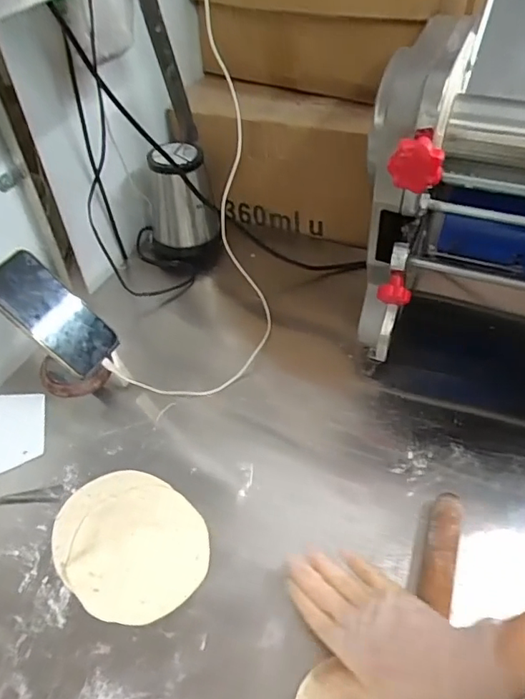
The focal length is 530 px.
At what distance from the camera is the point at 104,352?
668 millimetres

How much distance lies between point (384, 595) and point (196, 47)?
86.1 centimetres

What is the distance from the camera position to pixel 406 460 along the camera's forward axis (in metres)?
0.595

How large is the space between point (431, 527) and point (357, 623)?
130 mm

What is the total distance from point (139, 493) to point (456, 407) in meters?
0.517

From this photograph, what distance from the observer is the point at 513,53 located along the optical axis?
1.934ft

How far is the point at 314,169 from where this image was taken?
2.881 ft

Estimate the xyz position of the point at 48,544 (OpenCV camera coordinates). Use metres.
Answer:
(-0.220, 0.201, 0.539)

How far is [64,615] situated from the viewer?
1.621ft

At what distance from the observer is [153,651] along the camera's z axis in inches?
18.64

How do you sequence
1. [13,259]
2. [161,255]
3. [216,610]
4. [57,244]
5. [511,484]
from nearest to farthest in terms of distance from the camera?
[216,610] < [511,484] < [13,259] < [57,244] < [161,255]

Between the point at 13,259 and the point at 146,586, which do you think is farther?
the point at 13,259

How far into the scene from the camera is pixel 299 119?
78.7 centimetres

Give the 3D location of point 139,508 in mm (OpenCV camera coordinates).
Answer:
(-130, 168, 555)

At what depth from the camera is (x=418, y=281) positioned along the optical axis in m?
0.853

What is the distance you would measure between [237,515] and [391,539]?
0.160 metres

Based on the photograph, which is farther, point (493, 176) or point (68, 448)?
point (68, 448)

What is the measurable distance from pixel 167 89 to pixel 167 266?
262mm

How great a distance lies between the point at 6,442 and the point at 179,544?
254 millimetres

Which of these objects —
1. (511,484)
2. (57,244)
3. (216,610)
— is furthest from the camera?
(57,244)

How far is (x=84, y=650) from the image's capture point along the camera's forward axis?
475 mm

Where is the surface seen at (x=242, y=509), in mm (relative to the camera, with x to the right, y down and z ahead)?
(-22, 171, 560)

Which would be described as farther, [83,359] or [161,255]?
[161,255]
